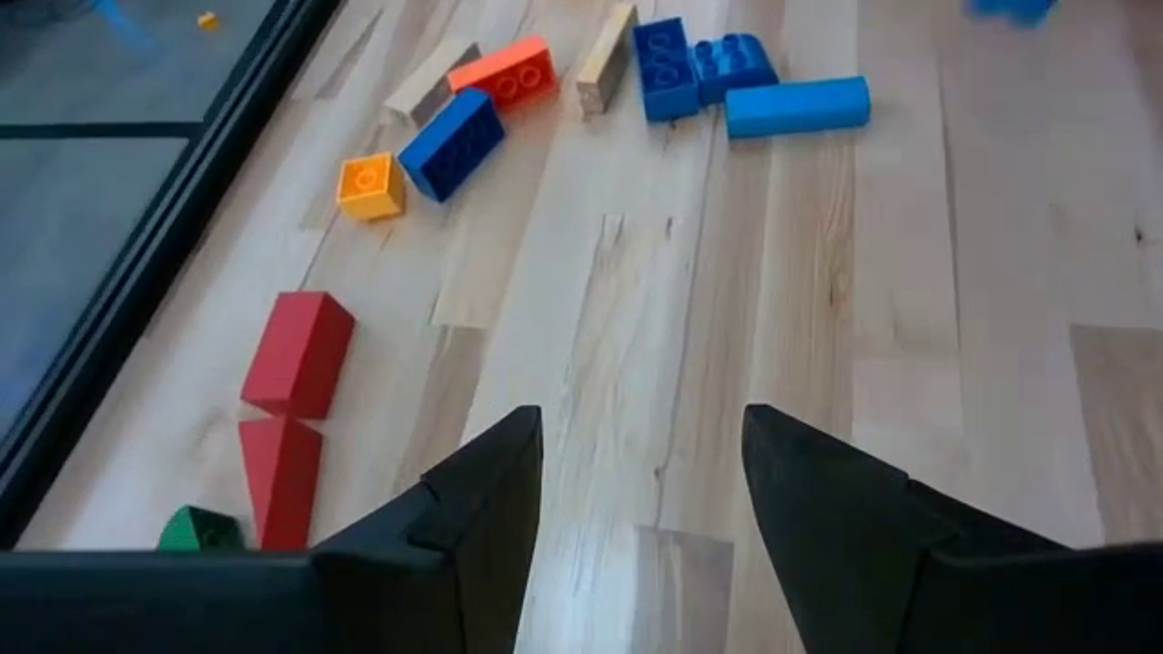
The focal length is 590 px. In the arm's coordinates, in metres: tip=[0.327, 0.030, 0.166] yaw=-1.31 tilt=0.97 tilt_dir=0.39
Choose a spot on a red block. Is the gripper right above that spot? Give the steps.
Red block: at (293, 378)
Spot straight below the gripper: (689, 598)
Gap right in the image ≈ -0.178 m
Gap up in the image ≈ 0.098 m
Image right, in the arm's axes = (cos(yaw), sin(yaw)) = (cos(-1.31), sin(-1.31)) = (0.258, -0.966)
Image up, in the arm's axes = (-sin(yaw), cos(yaw)) = (0.966, 0.258)
Move = gap right × image right + gap up × image up = -0.178 × (0.258, -0.966) + 0.098 × (0.966, 0.258) = (0.049, 0.197) m
Goal = tip + move = (0.327, 0.030) + (0.049, 0.197) = (0.376, 0.227) m
Length of the move = √(0.049² + 0.197²) = 0.203 m
Lined up (within 0.02 m)? 0.203 ≥ 0.02, so no
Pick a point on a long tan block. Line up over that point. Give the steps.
Long tan block: at (422, 93)
Spot straight below the gripper: (689, 598)
Gap right in the image ≈ -0.142 m
Gap up in the image ≈ 0.307 m
Image right, in the arm's axes = (cos(yaw), sin(yaw)) = (cos(-1.31), sin(-1.31)) = (0.258, -0.966)
Image up, in the arm's axes = (-sin(yaw), cos(yaw)) = (0.966, 0.258)
Move = gap right × image right + gap up × image up = -0.142 × (0.258, -0.966) + 0.307 × (0.966, 0.258) = (0.260, 0.216) m
Goal = tip + move = (0.327, 0.030) + (0.260, 0.216) = (0.587, 0.246) m
Length of the move = √(0.260² + 0.216²) = 0.338 m
Lined up to begin with (within 0.02 m)? 0.338 ≥ 0.02, so no
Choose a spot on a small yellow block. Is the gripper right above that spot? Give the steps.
Small yellow block: at (369, 197)
Spot straight below the gripper: (689, 598)
Gap right in the image ≈ -0.162 m
Gap up in the image ≈ 0.217 m
Image right, in the arm's axes = (cos(yaw), sin(yaw)) = (cos(-1.31), sin(-1.31)) = (0.258, -0.966)
Image up, in the arm's axes = (-sin(yaw), cos(yaw)) = (0.966, 0.258)
Move = gap right × image right + gap up × image up = -0.162 × (0.258, -0.966) + 0.217 × (0.966, 0.258) = (0.168, 0.212) m
Goal = tip + move = (0.327, 0.030) + (0.168, 0.212) = (0.495, 0.242) m
Length of the move = √(0.168² + 0.212²) = 0.270 m
Lined up (within 0.02 m)? 0.270 ≥ 0.02, so no
